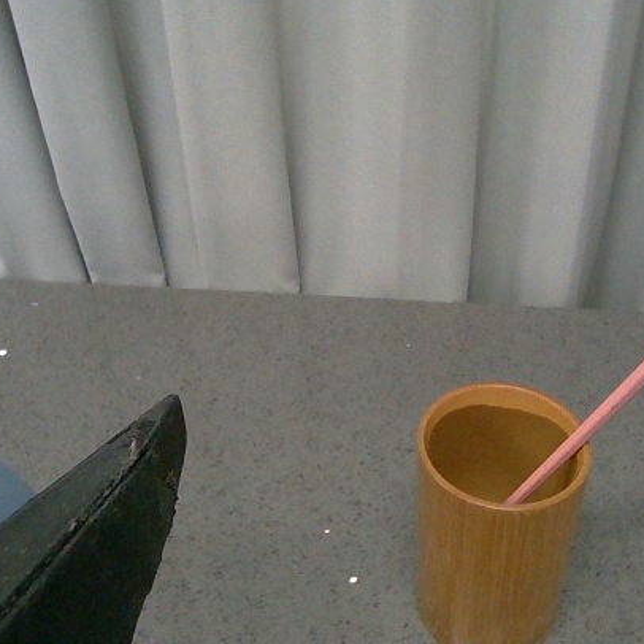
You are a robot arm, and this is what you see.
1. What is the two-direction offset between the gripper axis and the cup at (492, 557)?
right 1.7in / down 7.6in
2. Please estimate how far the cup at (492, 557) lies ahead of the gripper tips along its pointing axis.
4.4in
